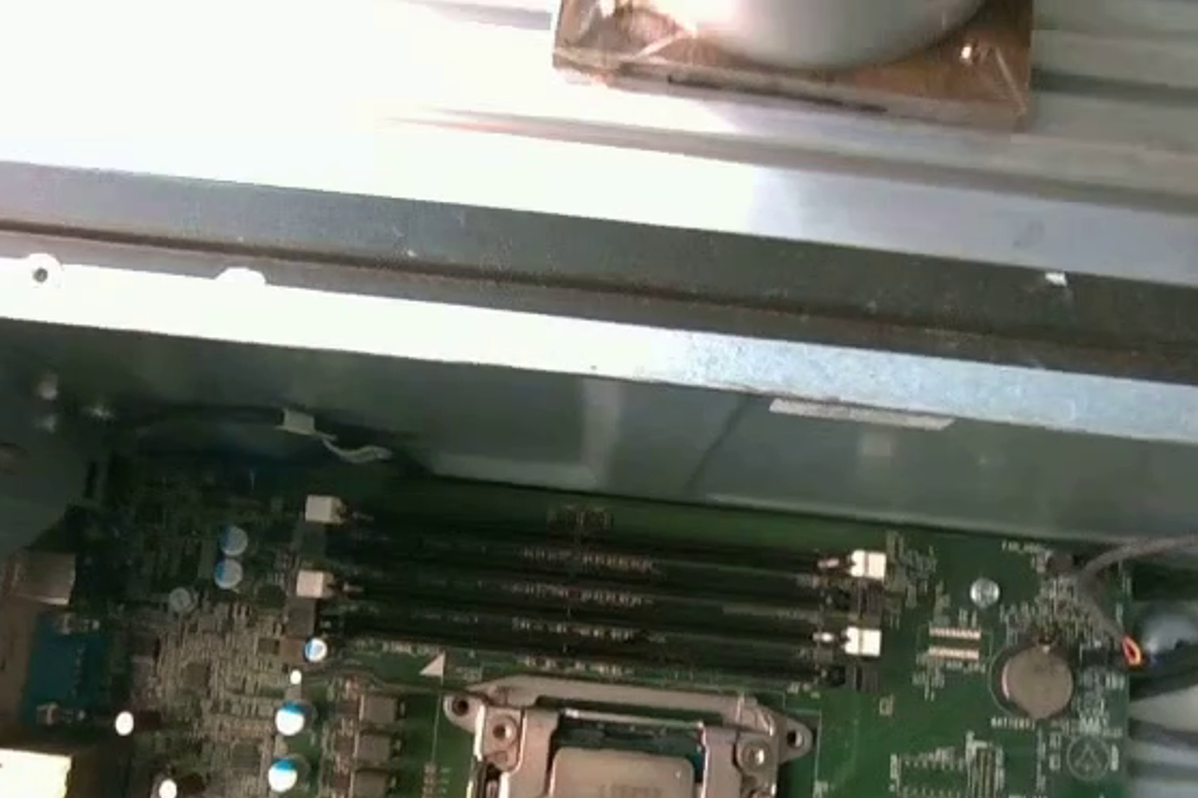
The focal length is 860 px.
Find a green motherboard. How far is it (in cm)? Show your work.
Pixel: (923, 689)
Edges: (160, 728), (1123, 747)
Apparent size = √((1123 − 160)² + (747 − 728)²) = 963 px
True size ≈ 27.2 cm
Distance = focal length × true size ÷ apparent size = 860 × 27.2 ÷ 963 = 24.3 cm
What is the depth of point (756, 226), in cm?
28.2
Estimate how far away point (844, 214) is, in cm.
28.3
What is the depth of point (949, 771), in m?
0.240
